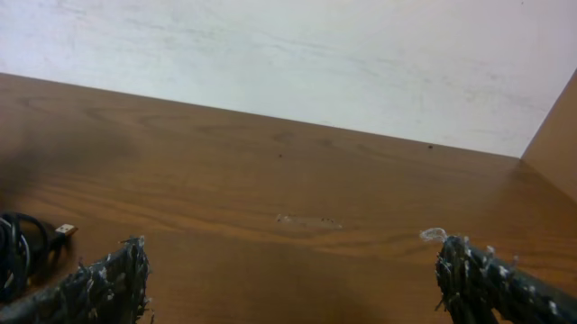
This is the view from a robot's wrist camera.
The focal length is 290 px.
Could you tell me how far apart the spot at pixel (x=471, y=223) and the spot at pixel (x=521, y=304) really are? -> 42.3cm
Could you tell me how far apart the spot at pixel (x=52, y=174) and the spot at pixel (x=197, y=286) really are? -> 24.8cm
Could you tell me how far apart the spot at pixel (x=242, y=283) and the spot at pixel (x=245, y=123) really are? -> 35.3cm
Give me the depth of the spot at pixel (x=197, y=286). -> 26.3cm
How far off is the spot at pixel (x=242, y=283) from whoever took this picture? -> 27.5cm
Where along the depth axis is the spot at pixel (x=471, y=223), counting from the camera? -> 41.9cm
i need the depth for the spot at pixel (x=526, y=110) -> 59.5cm
Estimate the depth separation of the spot at pixel (x=245, y=123) relative to the spot at pixel (x=52, y=174). -> 21.4cm
